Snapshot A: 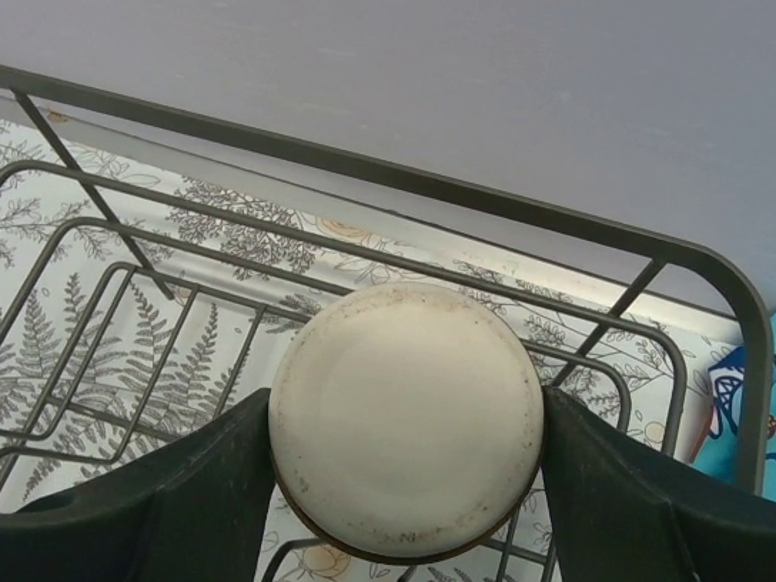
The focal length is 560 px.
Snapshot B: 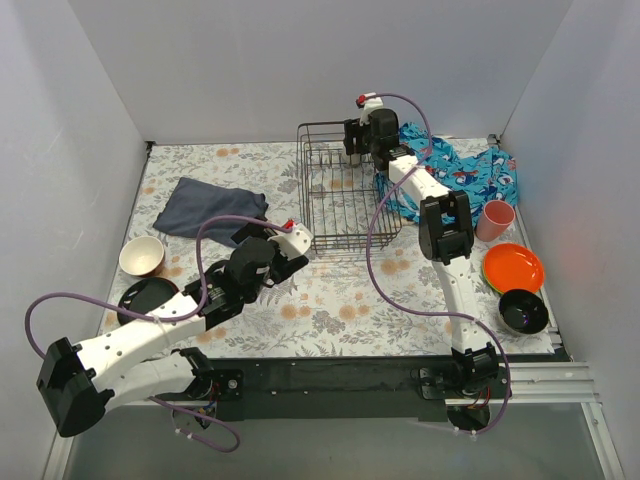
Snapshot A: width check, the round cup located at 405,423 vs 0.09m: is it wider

No

